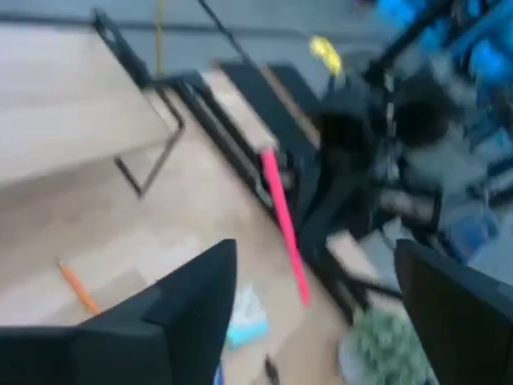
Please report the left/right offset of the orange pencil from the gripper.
Left by 25.9 centimeters.
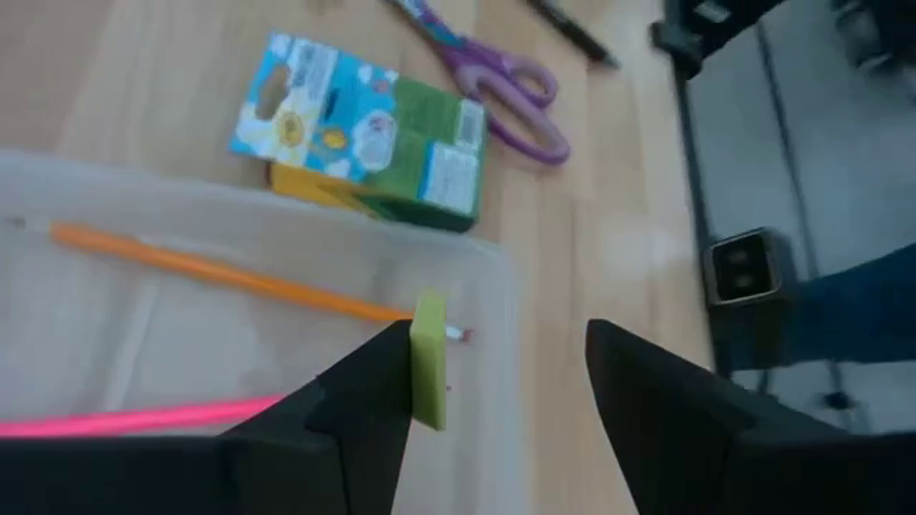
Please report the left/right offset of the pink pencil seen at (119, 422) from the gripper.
Left by 13.3 centimeters.
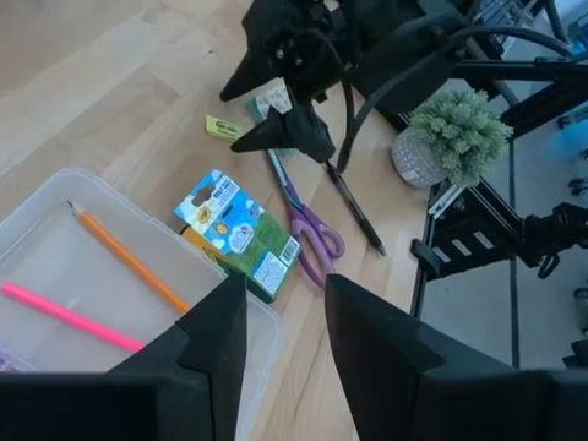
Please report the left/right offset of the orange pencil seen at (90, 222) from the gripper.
Left by 13.5 centimeters.
